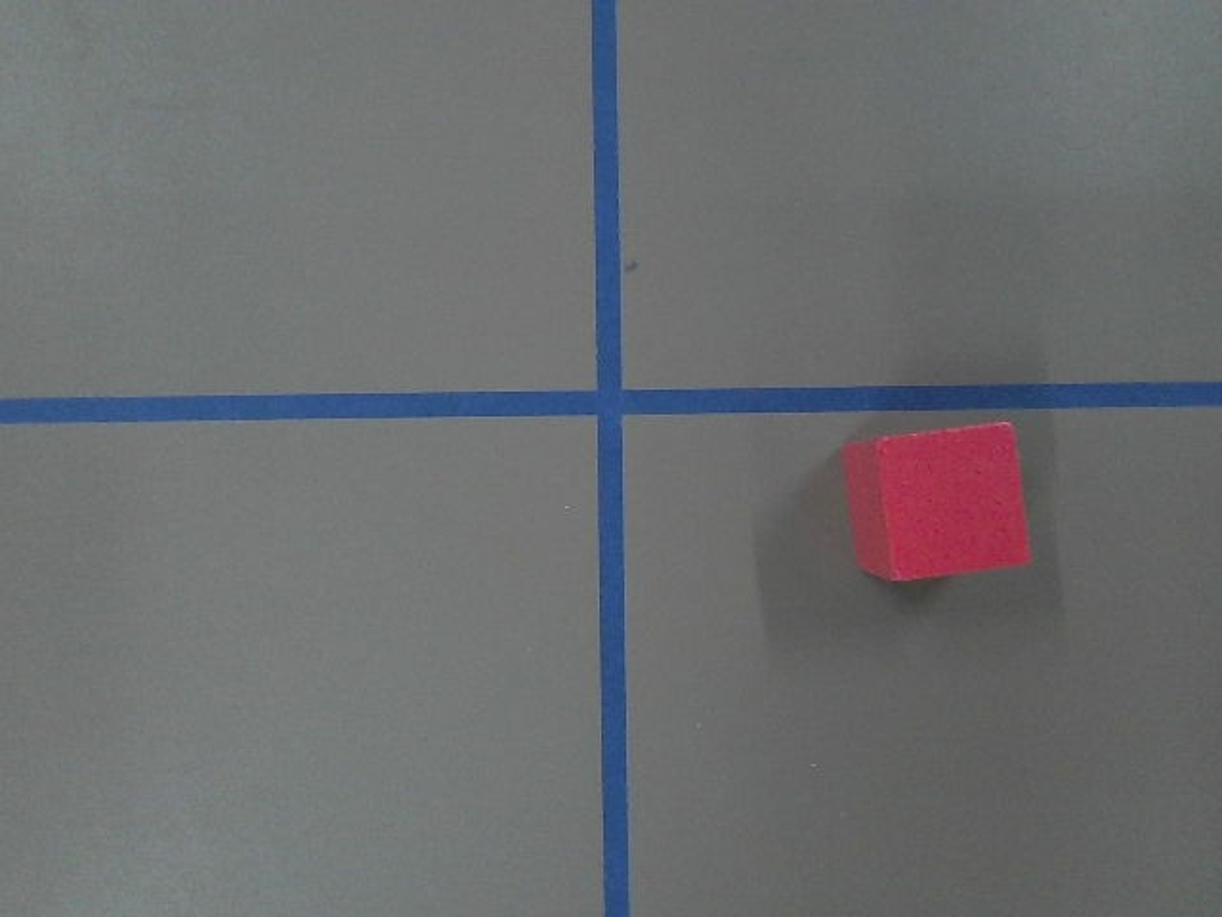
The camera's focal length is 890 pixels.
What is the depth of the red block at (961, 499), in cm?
32.1
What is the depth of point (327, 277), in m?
0.362
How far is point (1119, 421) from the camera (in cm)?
36.1
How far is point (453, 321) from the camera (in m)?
0.362
